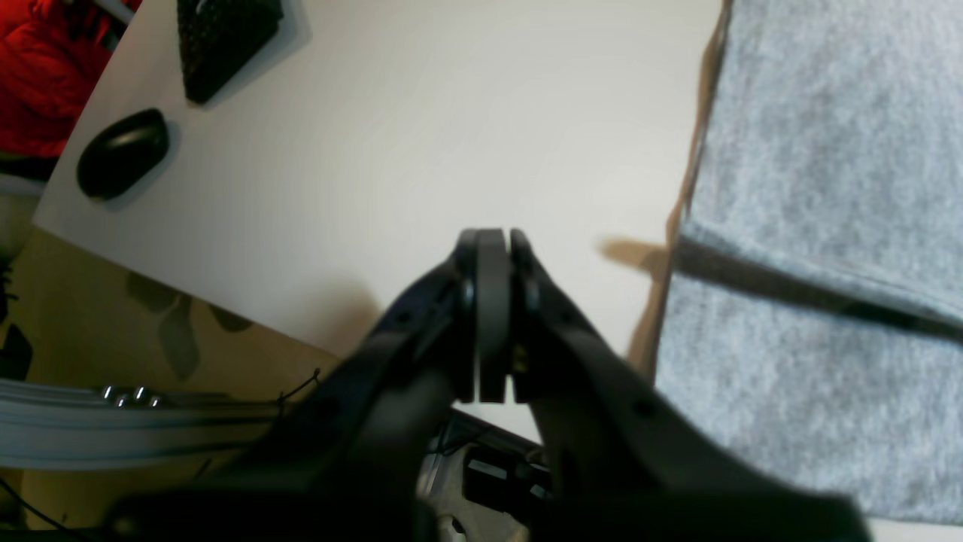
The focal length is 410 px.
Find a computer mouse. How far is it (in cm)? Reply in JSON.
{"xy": [122, 153], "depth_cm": 40.8}
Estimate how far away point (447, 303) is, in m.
0.09
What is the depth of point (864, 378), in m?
0.15
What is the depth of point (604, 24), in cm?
24.3
